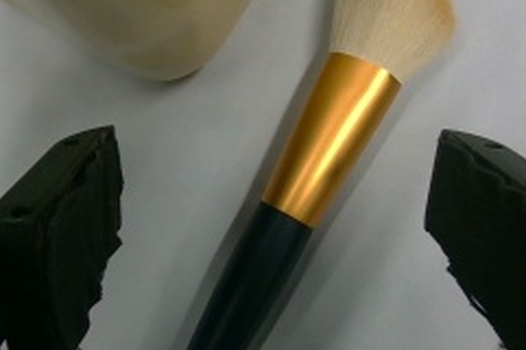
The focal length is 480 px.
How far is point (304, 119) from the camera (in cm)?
12.9
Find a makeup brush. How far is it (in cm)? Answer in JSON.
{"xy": [393, 9], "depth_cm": 12.1}
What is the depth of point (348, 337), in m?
0.13
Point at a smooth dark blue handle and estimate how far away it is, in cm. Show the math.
Location: (265, 259)
Edge pixels: (209, 302), (258, 327)
Size in the image = sqrt((258 - 209)^2 + (327 - 302)^2) = 55 px
True size ≈ 1.4 cm
Depth = focal length * true size / size in the image = 480 * 1.4 / 55 = 12.2 cm
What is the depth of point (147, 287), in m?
0.14
